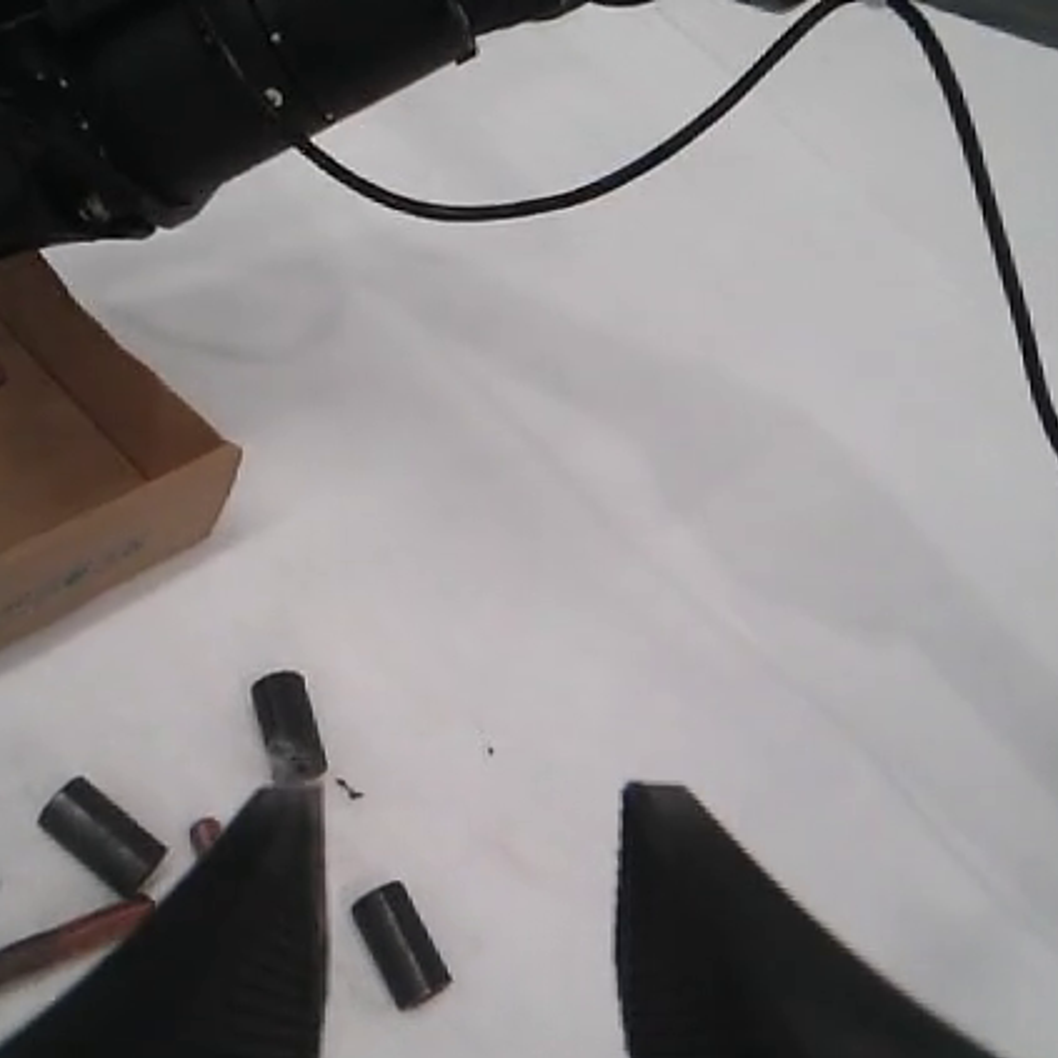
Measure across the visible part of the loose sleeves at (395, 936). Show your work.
Real size ≈ 3.4 cm
Endpoints: (373, 892), (427, 999)
Apparent size = sqrt((427 - 373)^2 + (999 - 892)^2) = 120 px
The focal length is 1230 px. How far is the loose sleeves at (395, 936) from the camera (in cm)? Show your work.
Distance from the camera = focal length * real size / apparent size = 1230 * 3.4 / 120 = 34.9 cm
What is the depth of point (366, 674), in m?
0.427
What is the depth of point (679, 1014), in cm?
9.4
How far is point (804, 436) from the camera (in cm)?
60.6
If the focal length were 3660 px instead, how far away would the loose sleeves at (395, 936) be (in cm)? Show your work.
Distance from the camera = focal length * real size / apparent size = 3660 * 3.4 / 120 = 103.7 cm
